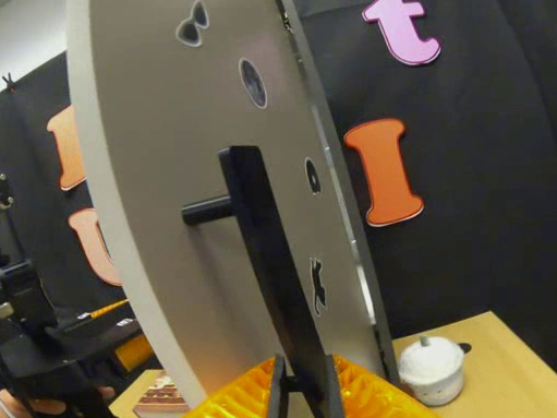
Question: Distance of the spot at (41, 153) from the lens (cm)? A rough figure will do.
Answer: The camera is 90cm from the spot at (41, 153).

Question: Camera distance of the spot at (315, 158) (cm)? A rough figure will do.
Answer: 37cm from the camera.

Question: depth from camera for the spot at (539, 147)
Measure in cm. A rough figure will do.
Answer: Depth: 78cm.

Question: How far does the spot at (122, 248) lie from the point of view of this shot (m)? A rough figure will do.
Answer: 0.11m.

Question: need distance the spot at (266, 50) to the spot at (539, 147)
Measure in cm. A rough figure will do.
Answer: Best guess: 90cm.

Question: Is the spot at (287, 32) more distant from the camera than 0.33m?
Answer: yes

